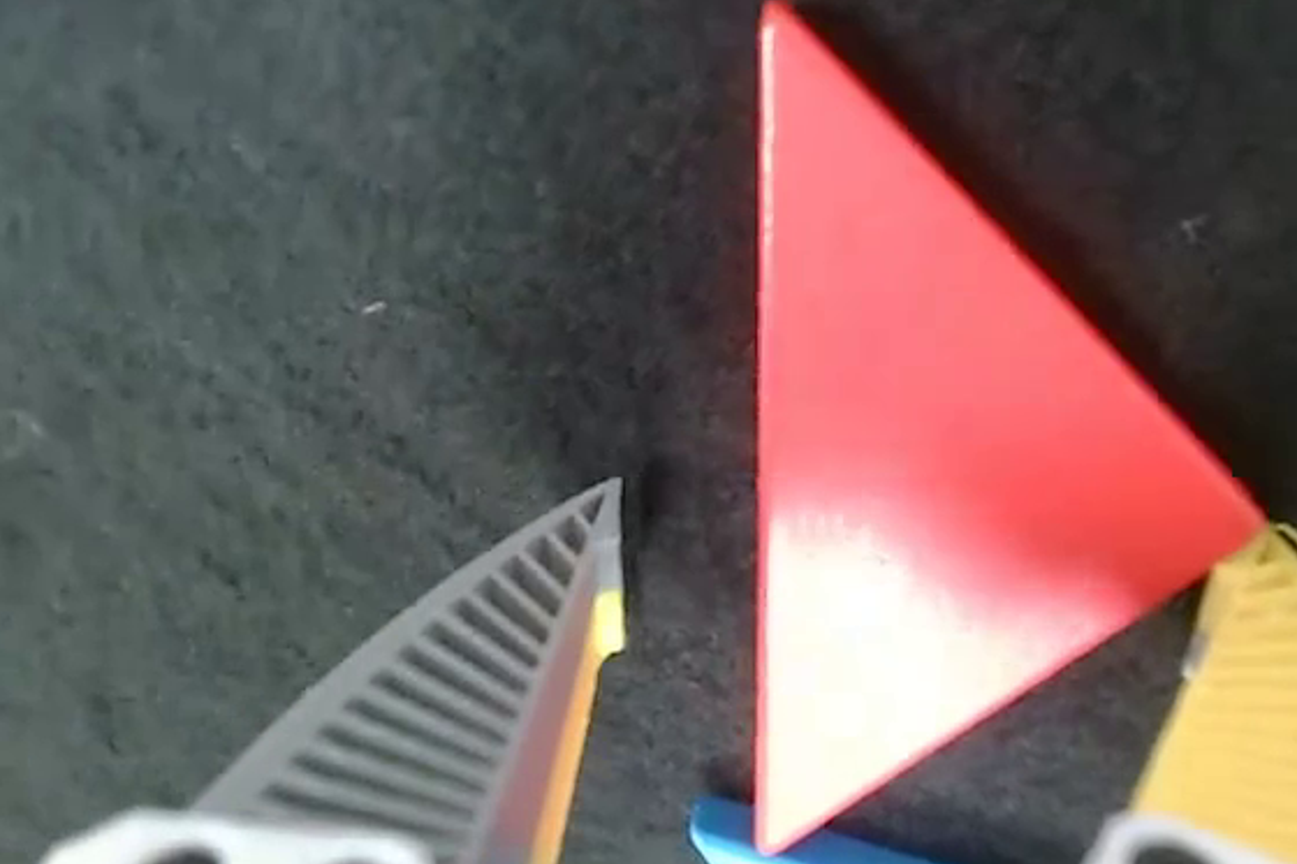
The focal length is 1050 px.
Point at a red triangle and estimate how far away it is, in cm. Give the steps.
Position in the image: (983, 494)
Edges: (760, 427), (1182, 427)
Apparent size = 1182 - 760 = 422 px
Physical size ~ 3.8 cm
Distance = focal length * physical size / apparent size = 1050 * 3.8 / 422 = 9.5 cm
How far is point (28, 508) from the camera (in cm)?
12.4
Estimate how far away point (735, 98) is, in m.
0.094
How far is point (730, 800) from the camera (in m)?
0.125
